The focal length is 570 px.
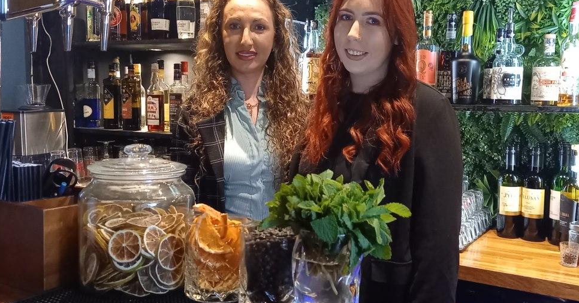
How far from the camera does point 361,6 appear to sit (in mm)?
1349

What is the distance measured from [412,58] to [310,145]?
33cm

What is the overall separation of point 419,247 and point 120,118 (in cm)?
213

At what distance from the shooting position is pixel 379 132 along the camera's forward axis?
132 centimetres

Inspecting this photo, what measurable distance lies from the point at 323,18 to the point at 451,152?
141 centimetres

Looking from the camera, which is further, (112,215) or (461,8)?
(461,8)

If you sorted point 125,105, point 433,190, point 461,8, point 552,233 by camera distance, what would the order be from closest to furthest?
point 433,190 → point 552,233 → point 461,8 → point 125,105

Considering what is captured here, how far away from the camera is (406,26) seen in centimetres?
135

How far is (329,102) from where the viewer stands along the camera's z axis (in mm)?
1476

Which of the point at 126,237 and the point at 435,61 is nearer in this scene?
the point at 126,237

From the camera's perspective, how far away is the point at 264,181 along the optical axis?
5.85 feet

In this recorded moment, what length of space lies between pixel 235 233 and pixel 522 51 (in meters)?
1.70

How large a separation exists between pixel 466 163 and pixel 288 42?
90cm

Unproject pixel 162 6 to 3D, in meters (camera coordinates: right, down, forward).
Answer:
(-0.62, -0.71, 2.83)

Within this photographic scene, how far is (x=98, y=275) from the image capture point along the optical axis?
0.88 meters

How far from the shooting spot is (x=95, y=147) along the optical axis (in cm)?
286

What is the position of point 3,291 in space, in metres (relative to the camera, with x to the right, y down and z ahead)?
(-0.49, 0.24, 0.99)

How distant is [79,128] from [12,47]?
2.02ft

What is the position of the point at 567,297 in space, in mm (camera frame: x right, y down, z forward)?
(761, 399, 1530)

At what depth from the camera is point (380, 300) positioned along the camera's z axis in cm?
134

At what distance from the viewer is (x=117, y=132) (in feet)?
9.66

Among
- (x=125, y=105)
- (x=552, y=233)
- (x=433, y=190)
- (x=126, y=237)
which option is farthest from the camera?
(x=125, y=105)

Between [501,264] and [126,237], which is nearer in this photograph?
[126,237]
